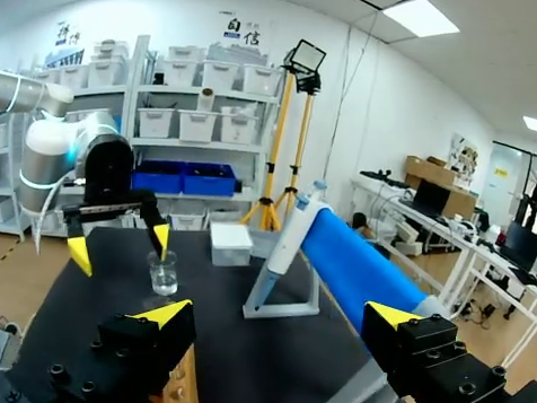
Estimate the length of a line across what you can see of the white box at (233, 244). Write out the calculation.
Actual size ≈ 10.6 cm
Edge pixels: (211, 244), (252, 244)
Size in the image = 252 − 211 = 41 px
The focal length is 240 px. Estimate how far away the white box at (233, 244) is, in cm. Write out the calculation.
Distance = focal length × actual size / size in the image = 240 × 10.6 / 41 = 62.0 cm
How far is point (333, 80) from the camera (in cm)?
226.8
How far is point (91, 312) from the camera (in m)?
0.347
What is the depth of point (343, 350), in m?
0.406
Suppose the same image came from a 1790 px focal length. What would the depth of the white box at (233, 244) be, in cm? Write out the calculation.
Distance = focal length × actual size / size in the image = 1790 × 10.6 / 41 = 462.8 cm
